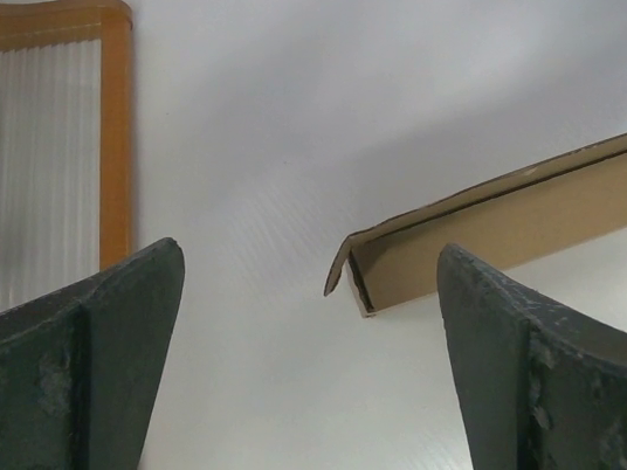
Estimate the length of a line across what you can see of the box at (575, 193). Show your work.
Actual span: about 4.0 cm
Opposite edges: (562, 155), (592, 239)
Span in the image = sqrt((592 - 562)^2 + (239 - 155)^2) = 89 px
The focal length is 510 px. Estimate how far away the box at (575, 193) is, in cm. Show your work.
Depth = focal length * actual span / span in the image = 510 * 4.0 / 89 = 22.9 cm
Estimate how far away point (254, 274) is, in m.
0.351
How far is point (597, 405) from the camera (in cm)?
6.1
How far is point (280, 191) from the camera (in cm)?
36.6
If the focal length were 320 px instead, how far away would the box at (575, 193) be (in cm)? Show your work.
Depth = focal length * actual span / span in the image = 320 * 4.0 / 89 = 14.4 cm
